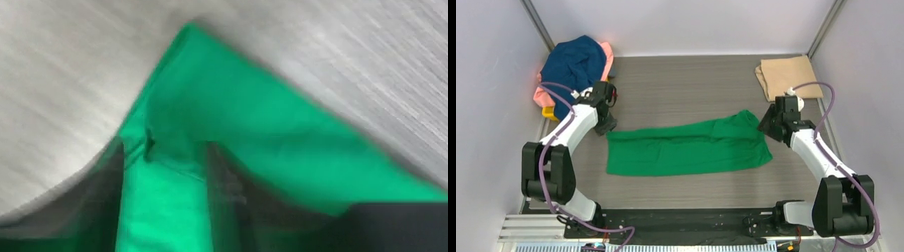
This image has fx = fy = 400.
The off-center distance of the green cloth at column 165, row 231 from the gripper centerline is 0.3 cm to the left.
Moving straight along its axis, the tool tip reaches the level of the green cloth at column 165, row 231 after 1.5 cm.
